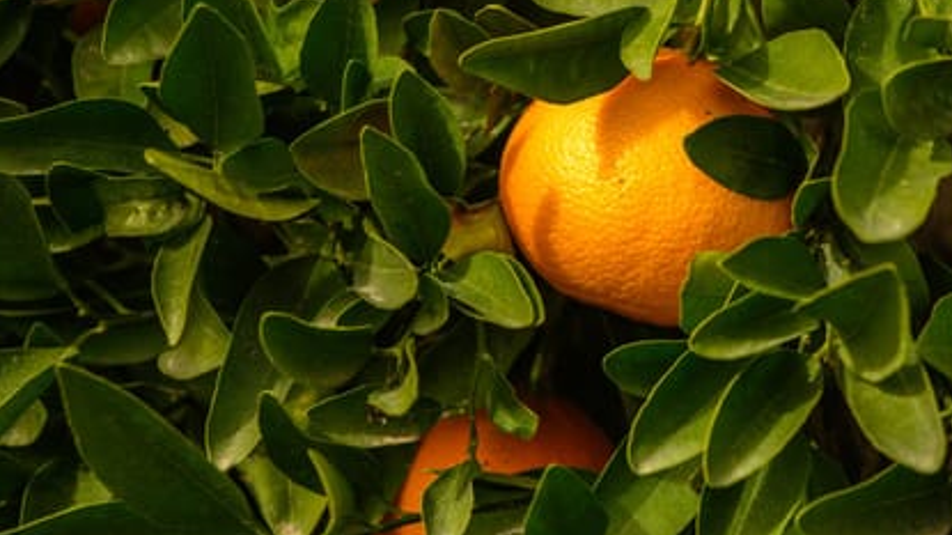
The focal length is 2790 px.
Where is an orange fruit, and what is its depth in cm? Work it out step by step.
Position in the image: (627, 189)
Edges: (526, 258), (758, 106)
Apparent size = √((758 − 526)² + (258 − 106)²) = 277 px
Actual size ≈ 6.7 cm
Depth = focal length × actual size / apparent size = 2790 × 6.7 / 277 = 67.5 cm
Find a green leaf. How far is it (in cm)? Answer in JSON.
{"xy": [67, 138], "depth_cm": 70.7}
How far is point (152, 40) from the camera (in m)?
0.735
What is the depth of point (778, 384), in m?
0.648
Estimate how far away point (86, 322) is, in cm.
75.4
